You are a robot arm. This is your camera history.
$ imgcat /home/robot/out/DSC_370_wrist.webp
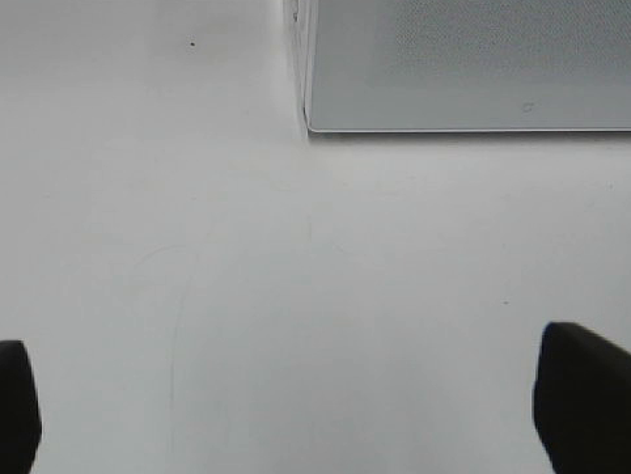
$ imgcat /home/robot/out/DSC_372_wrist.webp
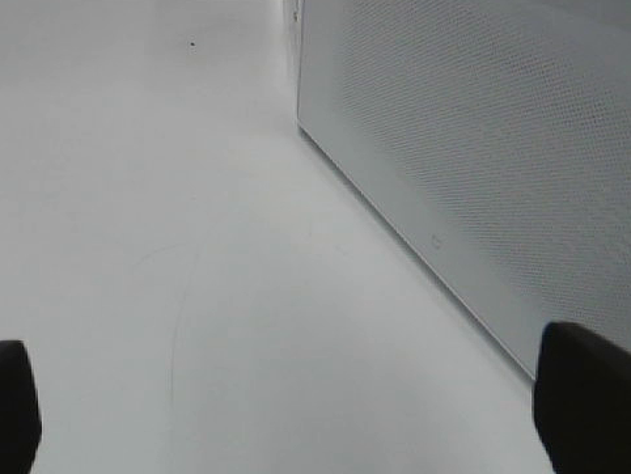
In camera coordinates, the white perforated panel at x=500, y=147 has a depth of 34.6 centimetres.
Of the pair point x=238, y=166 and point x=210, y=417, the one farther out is point x=238, y=166.
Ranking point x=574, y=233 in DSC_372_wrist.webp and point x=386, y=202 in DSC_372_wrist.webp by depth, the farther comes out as point x=386, y=202 in DSC_372_wrist.webp.
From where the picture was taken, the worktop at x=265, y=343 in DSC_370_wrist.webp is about 40.6 centimetres away.
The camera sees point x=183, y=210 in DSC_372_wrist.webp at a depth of 47.8 centimetres.
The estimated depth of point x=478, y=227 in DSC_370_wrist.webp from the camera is 47.9 centimetres.
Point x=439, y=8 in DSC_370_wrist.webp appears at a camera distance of 45.4 centimetres.
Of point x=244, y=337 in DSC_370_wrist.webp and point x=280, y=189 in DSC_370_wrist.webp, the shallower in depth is point x=244, y=337 in DSC_370_wrist.webp.
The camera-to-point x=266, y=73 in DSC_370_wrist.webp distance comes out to 59.6 centimetres.
